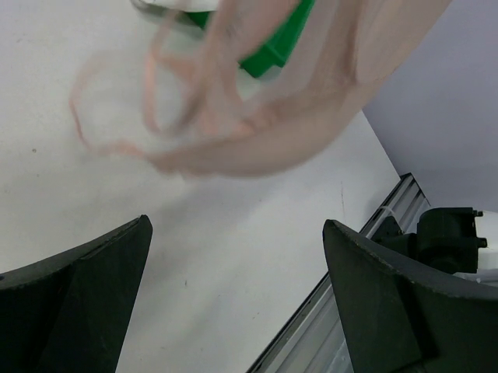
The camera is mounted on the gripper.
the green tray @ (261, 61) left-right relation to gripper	Right
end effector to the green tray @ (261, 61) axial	13.3 inches
